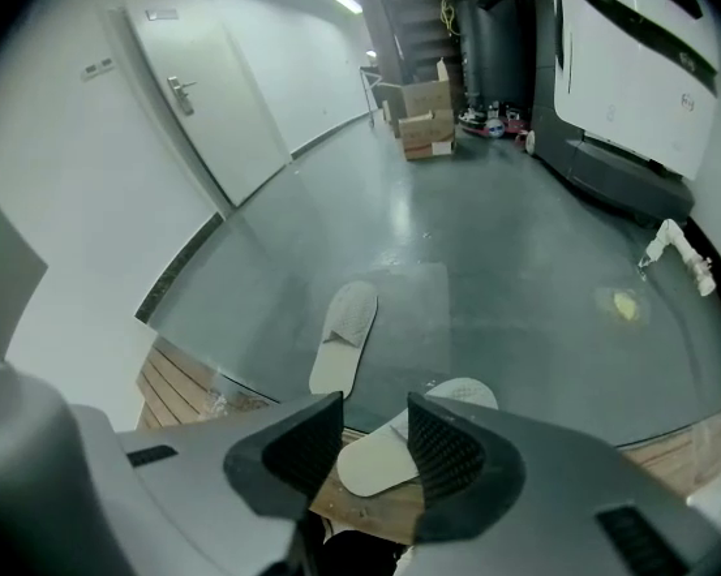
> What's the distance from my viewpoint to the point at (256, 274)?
69.3 centimeters
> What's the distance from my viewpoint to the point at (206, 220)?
121.1 centimeters
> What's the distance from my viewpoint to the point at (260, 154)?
152.4 centimeters
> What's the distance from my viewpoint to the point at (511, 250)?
42.2 centimeters
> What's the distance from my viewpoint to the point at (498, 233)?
46.9 centimeters
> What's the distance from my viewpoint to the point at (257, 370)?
43.4 centimeters
